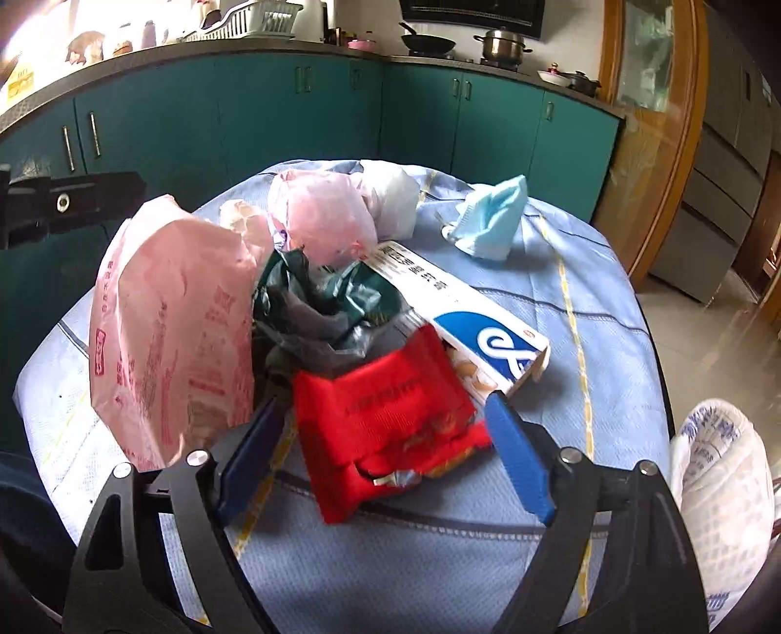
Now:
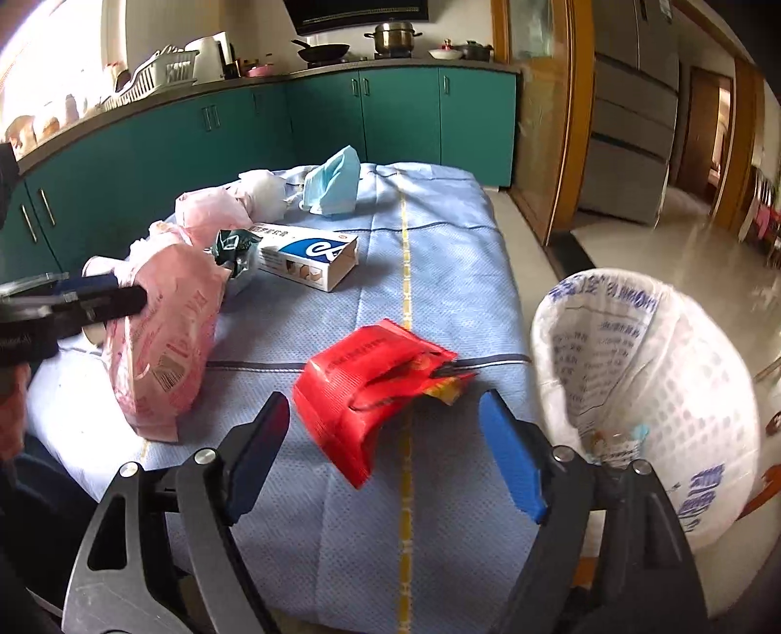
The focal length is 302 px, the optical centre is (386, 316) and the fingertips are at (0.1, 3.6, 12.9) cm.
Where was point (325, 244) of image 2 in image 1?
[504, 337]
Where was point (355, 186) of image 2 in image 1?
[515, 228]
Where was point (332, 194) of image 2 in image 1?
[494, 234]
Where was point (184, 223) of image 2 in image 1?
[287, 219]
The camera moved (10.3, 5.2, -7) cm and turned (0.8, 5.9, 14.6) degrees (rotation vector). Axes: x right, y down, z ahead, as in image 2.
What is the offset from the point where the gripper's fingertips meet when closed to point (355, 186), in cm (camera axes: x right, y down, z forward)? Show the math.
Same point in image 1: (515, 228)
Lens distortion: too large to triangulate
Depth by eye ~ 32.2 cm
Right of the camera ~ -3.7 cm
Down from the camera ~ -14.9 cm
Offset = (right, down, depth) - fingertips = (-3.7, -14.9, 32.2) - (0.1, 3.6, 12.9) = (-3.8, -18.5, 19.3) cm
Is that point where the fingertips would close? no
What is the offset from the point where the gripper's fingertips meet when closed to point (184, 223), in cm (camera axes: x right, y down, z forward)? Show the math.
Same point in image 1: (287, 219)
Lens distortion: too large to triangulate
Depth by eye ~ 22.5 cm
Right of the camera ~ -18.9 cm
Down from the camera ~ -8.7 cm
Offset = (right, down, depth) - fingertips = (-18.9, -8.7, 22.5) - (0.1, 3.6, 12.9) = (-19.0, -12.3, 9.6) cm
Is that point where the fingertips would close? no
